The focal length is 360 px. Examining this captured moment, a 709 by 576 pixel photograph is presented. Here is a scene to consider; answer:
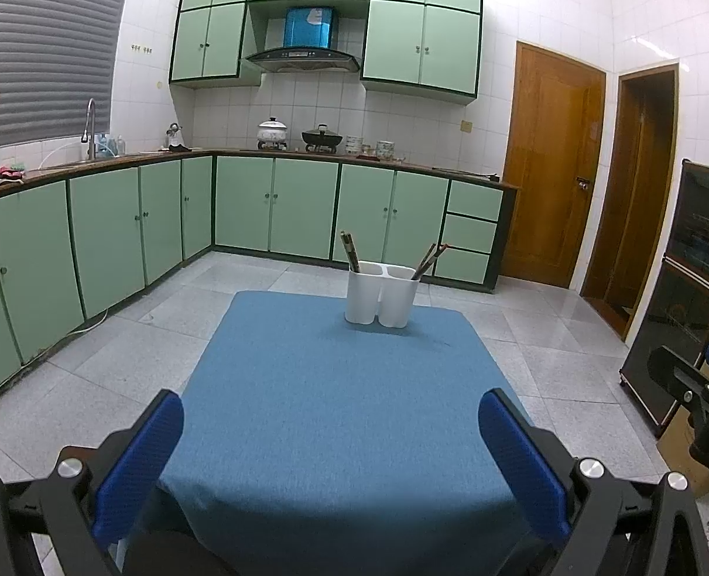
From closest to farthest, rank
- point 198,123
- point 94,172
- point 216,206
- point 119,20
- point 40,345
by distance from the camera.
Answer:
point 40,345
point 94,172
point 119,20
point 216,206
point 198,123

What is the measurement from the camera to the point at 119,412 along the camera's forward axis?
1002 mm

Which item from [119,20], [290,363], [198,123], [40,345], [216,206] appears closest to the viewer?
[290,363]

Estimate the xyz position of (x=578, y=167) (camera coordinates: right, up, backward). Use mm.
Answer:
(1956, 1042, -2557)

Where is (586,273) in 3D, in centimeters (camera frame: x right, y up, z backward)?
(208.6, 13.8, -273.8)

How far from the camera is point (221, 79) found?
2.29 m

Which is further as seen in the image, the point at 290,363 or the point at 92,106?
the point at 92,106

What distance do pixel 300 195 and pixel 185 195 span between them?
786mm

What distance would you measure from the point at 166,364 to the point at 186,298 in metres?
0.63

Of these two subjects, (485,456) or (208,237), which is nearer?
(485,456)

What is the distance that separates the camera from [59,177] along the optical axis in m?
1.06

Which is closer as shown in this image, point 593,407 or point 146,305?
point 593,407

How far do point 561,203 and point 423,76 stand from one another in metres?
1.60

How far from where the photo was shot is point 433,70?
206.0cm

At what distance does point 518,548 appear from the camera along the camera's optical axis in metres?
0.42

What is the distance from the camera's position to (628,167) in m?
2.31

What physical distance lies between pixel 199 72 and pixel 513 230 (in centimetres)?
285.3

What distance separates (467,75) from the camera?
2.04 meters

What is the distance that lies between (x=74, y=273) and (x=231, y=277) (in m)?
1.06

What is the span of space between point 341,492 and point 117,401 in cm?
108.2

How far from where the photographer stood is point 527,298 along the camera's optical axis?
8.382ft

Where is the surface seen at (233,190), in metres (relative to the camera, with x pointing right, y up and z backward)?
(-0.872, 0.717, -2.458)

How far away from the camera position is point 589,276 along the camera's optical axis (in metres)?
2.74
